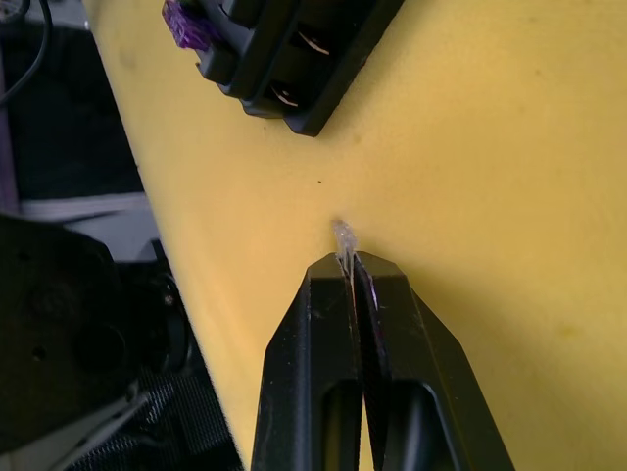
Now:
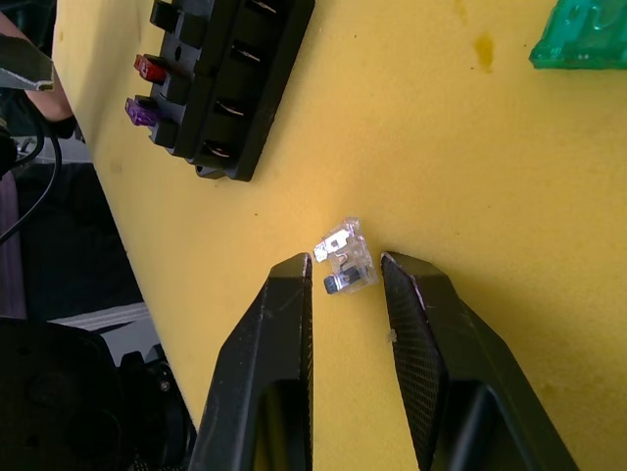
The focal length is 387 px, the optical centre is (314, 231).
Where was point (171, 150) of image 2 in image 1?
[225, 88]
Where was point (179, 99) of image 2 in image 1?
[246, 20]
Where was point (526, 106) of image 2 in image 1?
out of view
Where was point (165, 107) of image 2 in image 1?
[219, 23]
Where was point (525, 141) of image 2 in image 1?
out of view
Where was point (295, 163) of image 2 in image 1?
[388, 133]
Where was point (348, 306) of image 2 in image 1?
hidden
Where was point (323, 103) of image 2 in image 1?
[451, 62]
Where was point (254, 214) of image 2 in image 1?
[315, 179]
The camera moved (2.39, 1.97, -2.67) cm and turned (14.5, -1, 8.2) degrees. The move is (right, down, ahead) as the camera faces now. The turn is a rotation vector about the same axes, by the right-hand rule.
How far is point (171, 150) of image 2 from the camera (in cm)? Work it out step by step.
Match in image 1: (225, 88)
Lens distortion: small
Corrected for the turn = (225, 88) rotated by (-14.5, 1, -8.2) degrees = (225, 204)
Shift in x = 225 - 171 = 54 px
Pixels from centre = 225 - 314 = -89 px
Depth = (focal length * move right - pixels from centre * move ahead) / shift = (387 * 2.39 - (-89) * (-2.67)) / 54 = (924.93 - 237.63) / 54 = 687.3 / 54 = 12.7 cm
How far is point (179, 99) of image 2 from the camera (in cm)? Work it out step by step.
Match in image 1: (246, 20)
Lens distortion: small
Corrected for the turn = (246, 20) rotated by (-14.5, 1, -8.2) degrees = (239, 144)
Shift in x = 239 - 179 = 60 px
Pixels from centre = 239 - 314 = -75 px
Depth = (focal length * move right - pixels from centre * move ahead) / shift = (387 * 2.39 - (-75) * (-2.67)) / 60 = (924.93 - 200.25) / 60 = 724.68 / 60 = 12.1 cm
